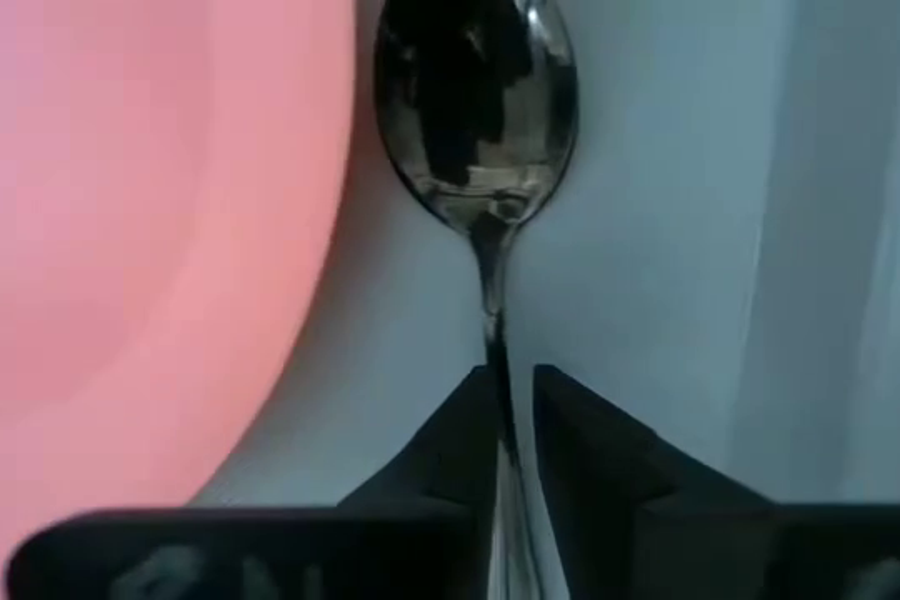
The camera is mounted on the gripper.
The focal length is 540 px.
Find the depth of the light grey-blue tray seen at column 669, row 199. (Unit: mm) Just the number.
104

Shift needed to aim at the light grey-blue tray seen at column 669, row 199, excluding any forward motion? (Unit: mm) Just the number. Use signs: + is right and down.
(28, -38)

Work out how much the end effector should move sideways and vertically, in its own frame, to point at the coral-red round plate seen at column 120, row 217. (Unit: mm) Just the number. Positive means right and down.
(-96, -29)

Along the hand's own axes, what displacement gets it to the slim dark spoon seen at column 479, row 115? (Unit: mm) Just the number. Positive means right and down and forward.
(-9, -53, 12)

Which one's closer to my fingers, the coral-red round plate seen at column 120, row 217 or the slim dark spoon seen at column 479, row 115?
slim dark spoon

